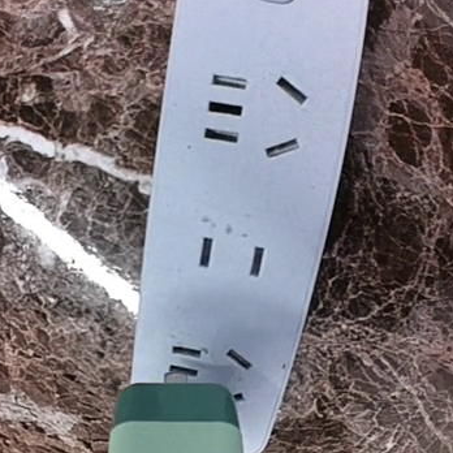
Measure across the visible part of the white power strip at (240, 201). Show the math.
True size ≈ 4.3 cm
Edges: (152, 189), (331, 214)
Apparent size = √((331 - 152)² + (214 - 189)²) = 181 px
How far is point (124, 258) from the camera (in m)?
0.143
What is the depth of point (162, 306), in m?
0.116
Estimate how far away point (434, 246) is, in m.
0.125
